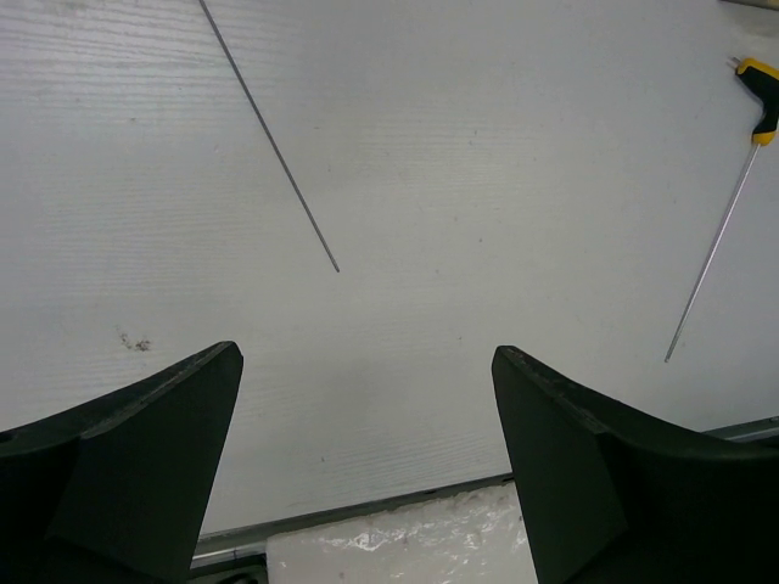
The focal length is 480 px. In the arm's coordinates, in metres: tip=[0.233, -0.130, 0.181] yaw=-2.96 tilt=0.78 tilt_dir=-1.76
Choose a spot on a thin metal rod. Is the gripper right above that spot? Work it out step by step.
Thin metal rod: pixel (331, 256)
Where the gripper would land: (288, 283)
Gap right in the picture: about 0.028 m
Gap up in the picture: about 0.017 m
Picture right, in the arm's axes = (cos(yaw), sin(yaw)) = (cos(-2.96), sin(-2.96)) = (-0.984, -0.181)
Picture up, in the arm's axes = (-sin(yaw), cos(yaw)) = (0.181, -0.984)
Move = gap right * picture right + gap up * picture up = 0.028 * (-0.984, -0.181) + 0.017 * (0.181, -0.984) = (-0.024, -0.022) m
Target = tip + move = (0.233, -0.130) + (-0.024, -0.022) = (0.209, -0.152) m
Length of the move = sqrt((-0.024)^2 + (-0.022)^2) = 0.033 m
Lined up (within 0.02 m)? 0.033 >= 0.02, so no
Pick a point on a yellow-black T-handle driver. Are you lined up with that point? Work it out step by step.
Yellow-black T-handle driver: pixel (758, 78)
Where the gripper would land: (288, 283)
Gap right in the picture: about 0.375 m
Gap up in the picture: about 0.157 m
Picture right, in the arm's axes = (cos(yaw), sin(yaw)) = (cos(-2.96), sin(-2.96)) = (-0.984, -0.181)
Picture up, in the arm's axes = (-sin(yaw), cos(yaw)) = (0.181, -0.984)
Move = gap right * picture right + gap up * picture up = 0.375 * (-0.984, -0.181) + 0.157 * (0.181, -0.984) = (-0.341, -0.222) m
Target = tip + move = (0.233, -0.130) + (-0.341, -0.222) = (-0.108, -0.352) m
Length of the move = sqrt((-0.341)^2 + (-0.222)^2) = 0.407 m
Lined up (within 0.02 m)? 0.407 >= 0.02, so no
